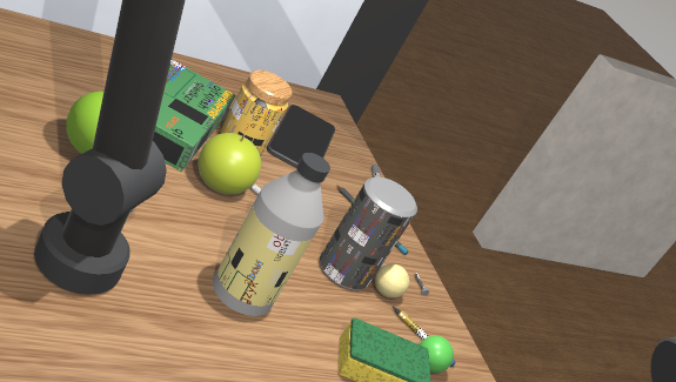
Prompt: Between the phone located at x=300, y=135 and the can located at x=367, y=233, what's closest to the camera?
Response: the can

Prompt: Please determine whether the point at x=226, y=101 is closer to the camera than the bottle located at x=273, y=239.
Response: no

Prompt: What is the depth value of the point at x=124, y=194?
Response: about 79.4 cm

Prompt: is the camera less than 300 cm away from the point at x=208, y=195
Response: yes

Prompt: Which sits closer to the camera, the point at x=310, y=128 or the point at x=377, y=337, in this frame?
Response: the point at x=377, y=337

